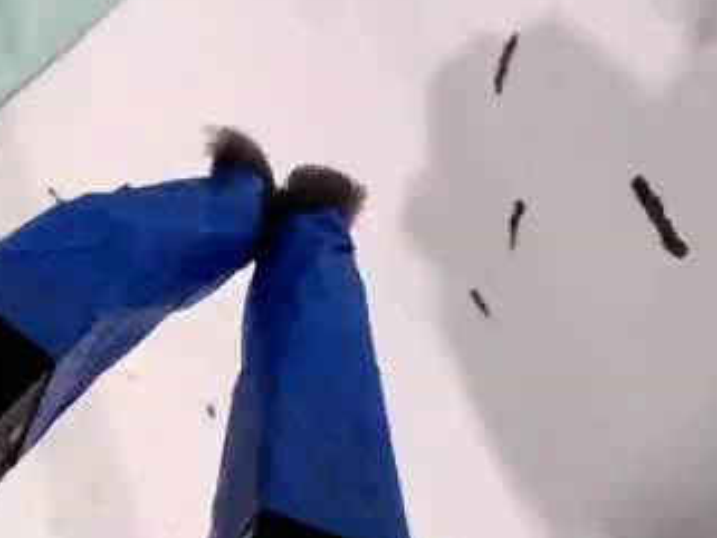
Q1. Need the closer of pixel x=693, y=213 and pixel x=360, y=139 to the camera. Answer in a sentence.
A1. Pixel x=693, y=213 is closer to the camera.

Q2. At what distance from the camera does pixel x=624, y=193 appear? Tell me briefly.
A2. Around 0.201 meters.

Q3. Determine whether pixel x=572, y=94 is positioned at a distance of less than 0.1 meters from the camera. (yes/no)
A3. No

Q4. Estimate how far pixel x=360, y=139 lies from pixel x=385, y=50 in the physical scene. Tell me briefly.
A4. Best guess: 0.019 meters.

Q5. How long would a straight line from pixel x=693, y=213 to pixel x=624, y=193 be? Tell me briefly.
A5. Just about 0.013 meters.

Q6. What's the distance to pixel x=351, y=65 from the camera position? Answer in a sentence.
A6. Its depth is about 0.237 meters.

